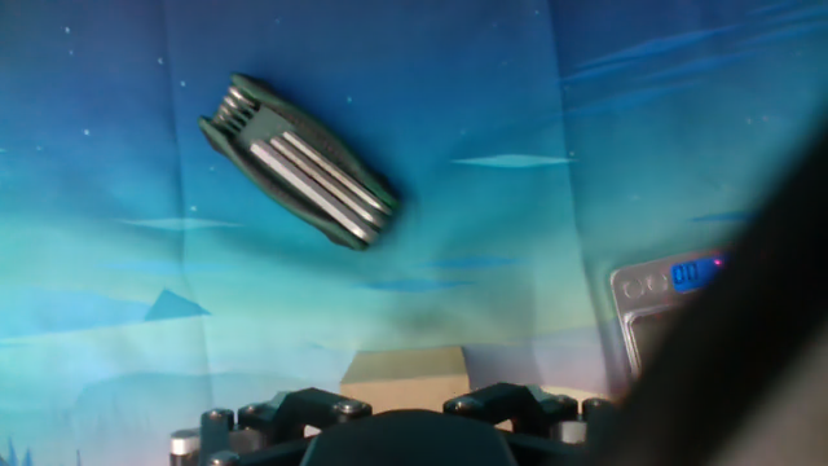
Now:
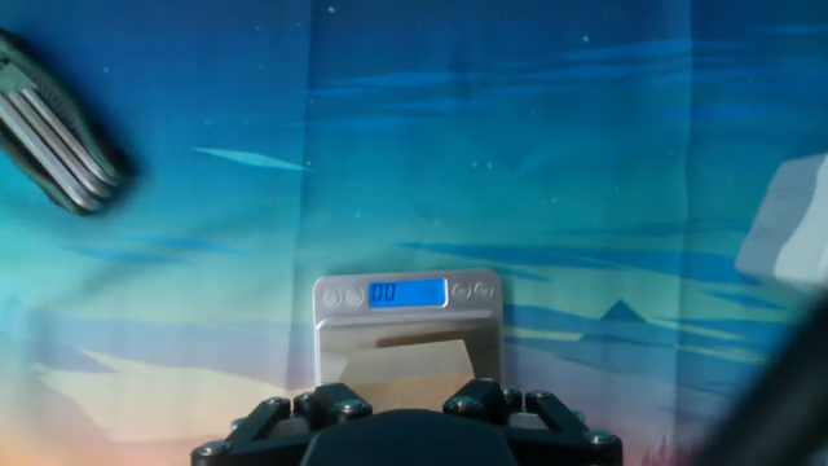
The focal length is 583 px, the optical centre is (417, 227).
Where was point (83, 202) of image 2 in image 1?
[365, 235]
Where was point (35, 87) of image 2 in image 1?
[293, 128]
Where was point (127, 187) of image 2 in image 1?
[398, 213]
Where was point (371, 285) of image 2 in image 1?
[672, 268]
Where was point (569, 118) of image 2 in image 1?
out of view
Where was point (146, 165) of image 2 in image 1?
[409, 186]
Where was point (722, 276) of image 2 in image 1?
out of view
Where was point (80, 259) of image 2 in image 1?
[361, 295]
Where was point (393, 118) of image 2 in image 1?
[653, 89]
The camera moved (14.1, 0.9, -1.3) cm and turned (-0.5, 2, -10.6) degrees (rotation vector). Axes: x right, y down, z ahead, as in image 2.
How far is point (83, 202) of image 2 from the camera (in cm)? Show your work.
Same point in image 1: (365, 235)
Lens distortion: small
With the camera's turn undone = (365, 235) rotated by (0.5, -2, 10.6) degrees = (344, 218)
Shift in x = 344 - 83 = 261 px
Pixels from centre = 344 - 417 = -73 px
Depth = (focal length * move right - pixels from centre * move ahead) / shift = (583 * 14.1 - (-73) * (-1.3)) / 261 = (8220.3 - 94.9) / 261 = 8125.4 / 261 = 31.1 cm
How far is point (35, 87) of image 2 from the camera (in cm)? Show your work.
Same point in image 1: (293, 128)
Lens distortion: small
With the camera's turn undone = (293, 128) rotated by (0.5, -2, 10.6) degrees = (293, 99)
Shift in x = 293 - 35 = 258 px
Pixels from centre = 293 - 417 = -124 px
Depth = (focal length * move right - pixels from centre * move ahead) / shift = (583 * 14.1 - (-124) * (-1.3)) / 258 = (8220.3 - 161.2) / 258 = 8059.1 / 258 = 31.2 cm
